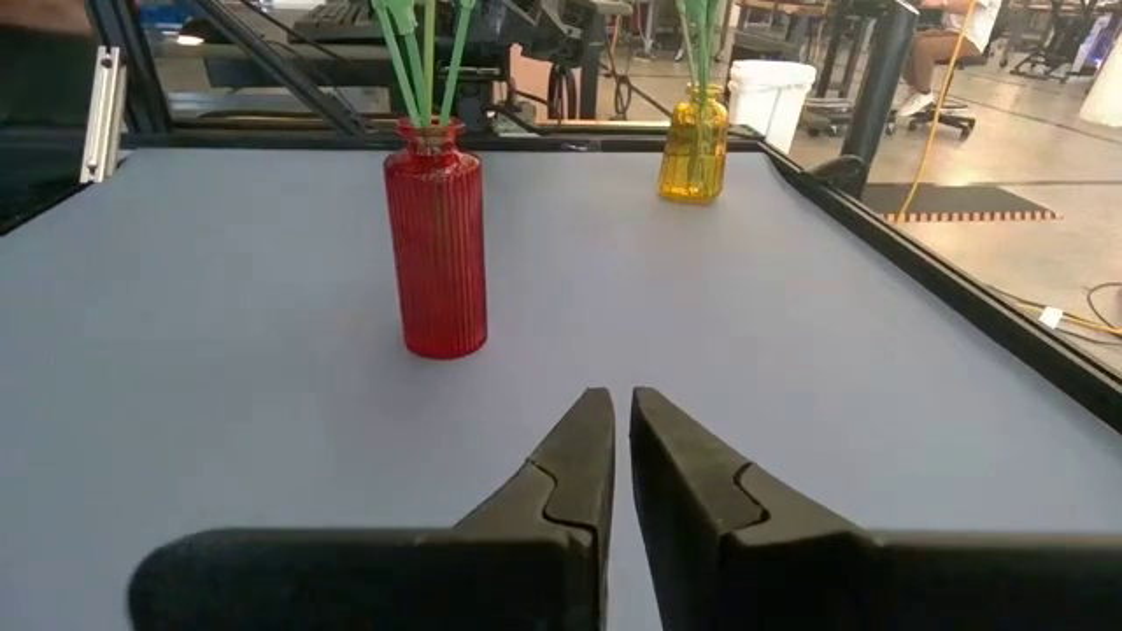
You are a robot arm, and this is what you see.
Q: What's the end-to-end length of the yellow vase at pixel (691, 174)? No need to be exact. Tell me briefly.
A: 110 millimetres end to end.
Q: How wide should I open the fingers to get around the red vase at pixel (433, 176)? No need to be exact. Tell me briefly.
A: Close to 50 millimetres.
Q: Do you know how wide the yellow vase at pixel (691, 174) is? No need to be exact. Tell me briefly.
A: roughly 61 millimetres
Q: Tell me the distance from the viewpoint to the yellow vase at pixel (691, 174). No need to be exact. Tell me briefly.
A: 598 millimetres from the camera.
